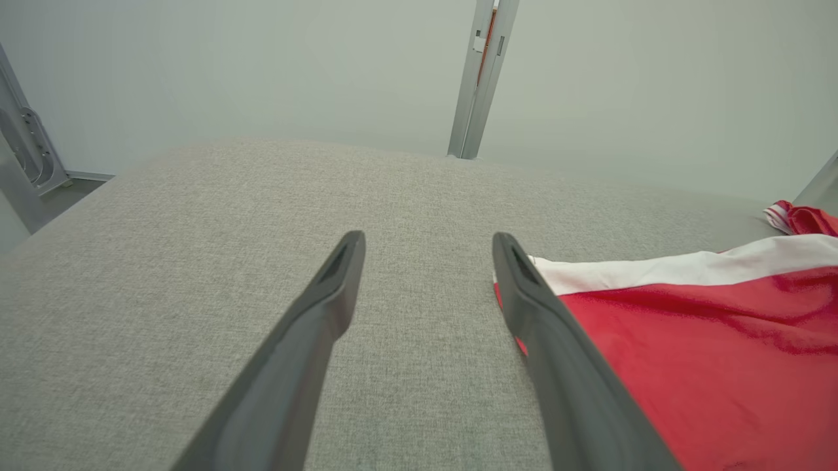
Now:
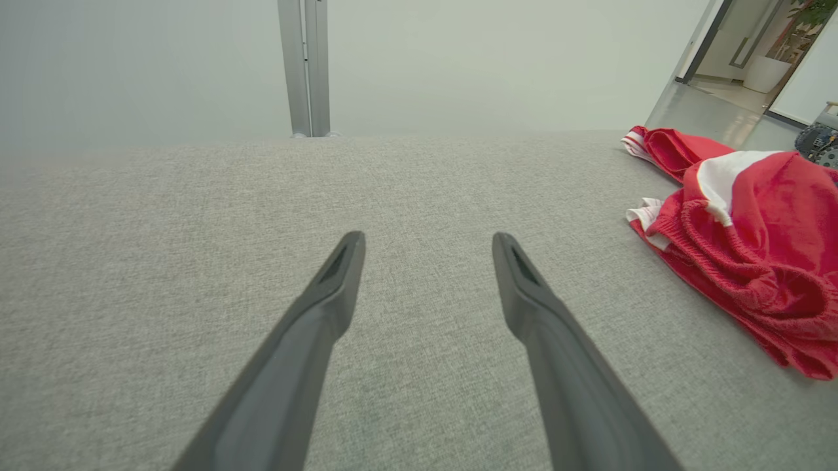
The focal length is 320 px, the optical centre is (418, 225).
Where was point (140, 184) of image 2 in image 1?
[394, 174]
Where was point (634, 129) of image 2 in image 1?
[778, 203]
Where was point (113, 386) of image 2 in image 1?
[419, 281]
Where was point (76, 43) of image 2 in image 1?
[321, 64]
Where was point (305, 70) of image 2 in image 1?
[471, 104]
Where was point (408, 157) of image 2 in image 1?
[567, 189]
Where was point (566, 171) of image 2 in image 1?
[706, 226]
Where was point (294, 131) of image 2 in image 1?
[449, 152]
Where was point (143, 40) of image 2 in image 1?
[364, 68]
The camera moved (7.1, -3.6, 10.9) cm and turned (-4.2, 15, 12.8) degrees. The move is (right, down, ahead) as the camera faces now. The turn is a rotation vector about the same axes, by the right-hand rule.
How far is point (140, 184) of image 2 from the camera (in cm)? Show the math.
In image 1: (394, 174)
Lens distortion: too large to triangulate
Depth ≈ 22.9 cm
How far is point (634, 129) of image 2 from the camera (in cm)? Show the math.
In image 1: (778, 203)
Lens distortion: too large to triangulate
Depth ≈ 40.2 cm
